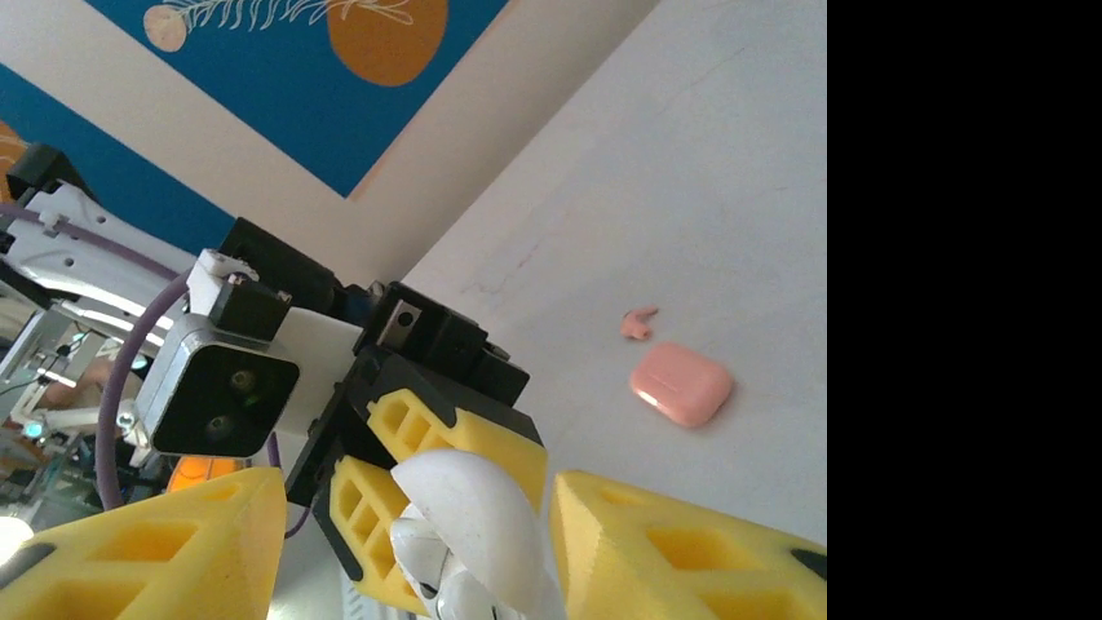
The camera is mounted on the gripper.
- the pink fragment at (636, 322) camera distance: 383 millimeters
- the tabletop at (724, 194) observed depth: 395 millimeters
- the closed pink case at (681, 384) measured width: 57 millimeters
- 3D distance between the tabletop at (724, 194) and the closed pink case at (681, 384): 174 millimeters
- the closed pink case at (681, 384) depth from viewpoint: 320 millimeters
